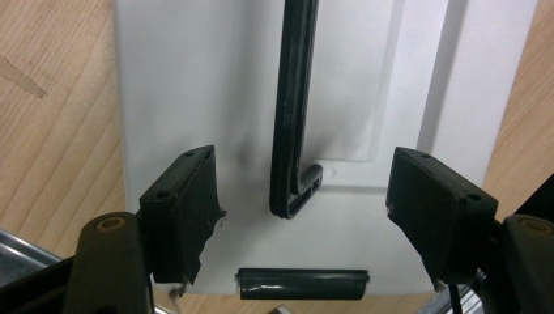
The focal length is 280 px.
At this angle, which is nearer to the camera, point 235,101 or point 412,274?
point 235,101

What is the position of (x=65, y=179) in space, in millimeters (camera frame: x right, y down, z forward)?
(-115, 12, 153)

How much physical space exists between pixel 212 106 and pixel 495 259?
11.2cm

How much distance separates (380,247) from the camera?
0.154m

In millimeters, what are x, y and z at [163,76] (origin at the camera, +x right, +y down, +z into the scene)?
(-49, -35, 122)

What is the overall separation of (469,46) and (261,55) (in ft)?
0.311

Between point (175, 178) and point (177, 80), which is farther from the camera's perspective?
point (177, 80)

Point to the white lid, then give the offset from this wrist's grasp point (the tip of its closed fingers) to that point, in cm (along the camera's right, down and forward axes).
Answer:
(196, 97), offset (-4.5, -3.4, 1.2)

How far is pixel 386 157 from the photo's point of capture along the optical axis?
0.469 ft

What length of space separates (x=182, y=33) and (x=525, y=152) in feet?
0.666

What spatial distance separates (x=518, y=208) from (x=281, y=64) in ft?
0.637

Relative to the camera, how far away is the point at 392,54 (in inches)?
5.10

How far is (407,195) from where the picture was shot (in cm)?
9.1

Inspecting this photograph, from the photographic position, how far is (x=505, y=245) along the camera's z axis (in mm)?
63

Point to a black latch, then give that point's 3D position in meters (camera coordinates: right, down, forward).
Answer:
[302,283], at (0.014, 0.067, 0.152)

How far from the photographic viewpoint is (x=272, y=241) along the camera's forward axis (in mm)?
149

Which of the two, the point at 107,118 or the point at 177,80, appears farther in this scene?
the point at 107,118

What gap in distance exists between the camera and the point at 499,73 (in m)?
0.132

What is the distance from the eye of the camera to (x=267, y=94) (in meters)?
0.128
